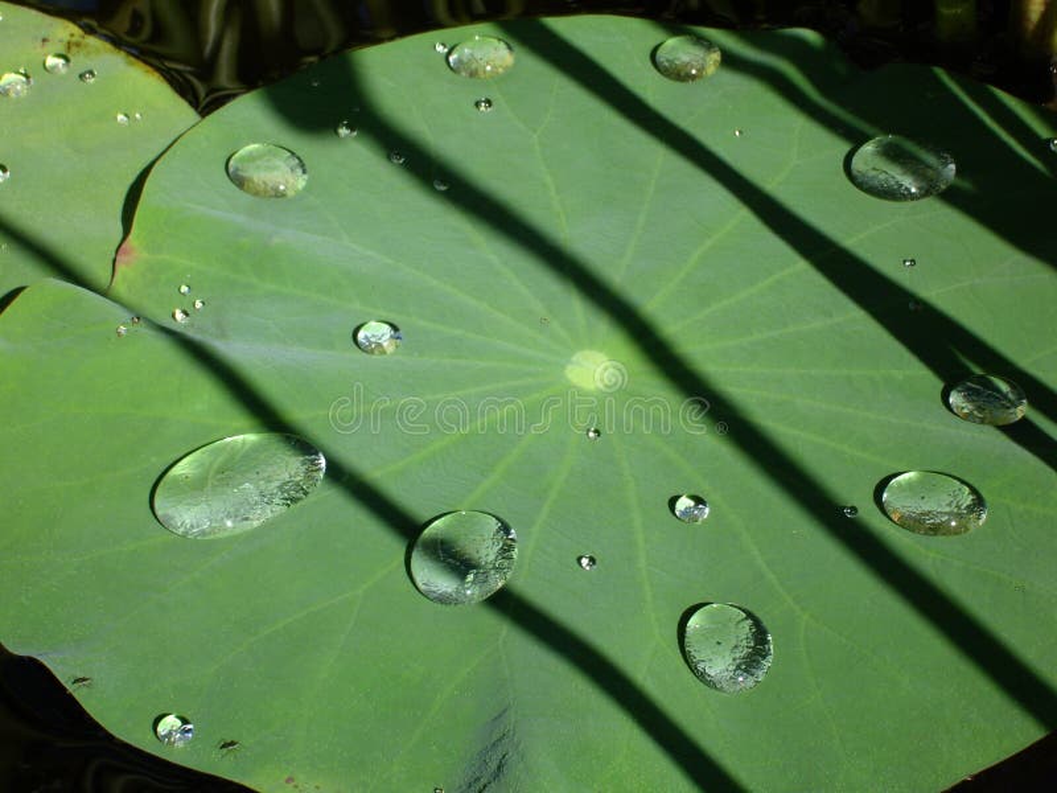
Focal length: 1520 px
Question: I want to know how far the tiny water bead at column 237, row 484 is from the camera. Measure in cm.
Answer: 25.0

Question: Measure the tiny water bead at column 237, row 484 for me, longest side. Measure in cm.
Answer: 2.9

